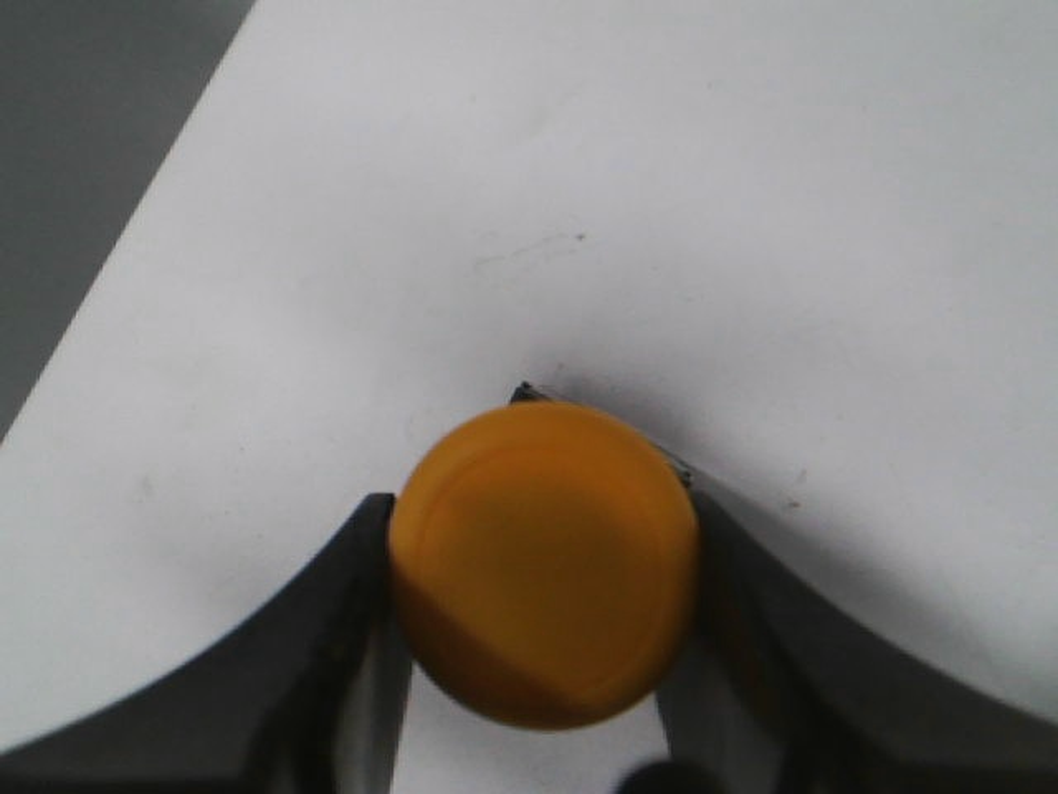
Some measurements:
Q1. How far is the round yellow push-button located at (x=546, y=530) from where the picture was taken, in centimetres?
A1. 10.0 centimetres

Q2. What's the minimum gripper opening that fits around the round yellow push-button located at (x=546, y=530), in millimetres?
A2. 38 millimetres

